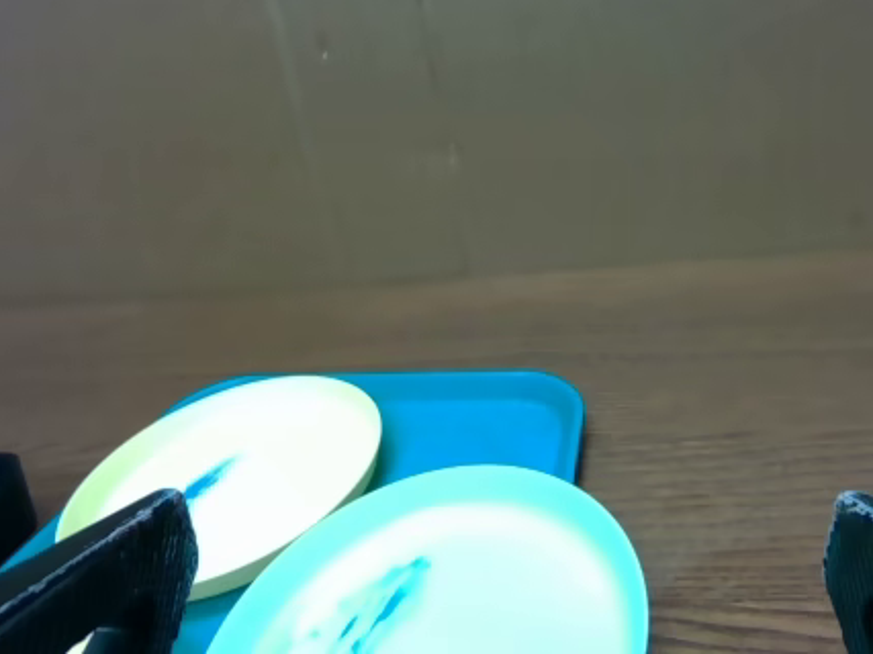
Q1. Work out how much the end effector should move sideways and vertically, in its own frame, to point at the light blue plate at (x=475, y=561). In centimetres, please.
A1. left by 1.6 cm, down by 17.8 cm

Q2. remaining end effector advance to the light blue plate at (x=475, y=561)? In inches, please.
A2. about 6.2 in

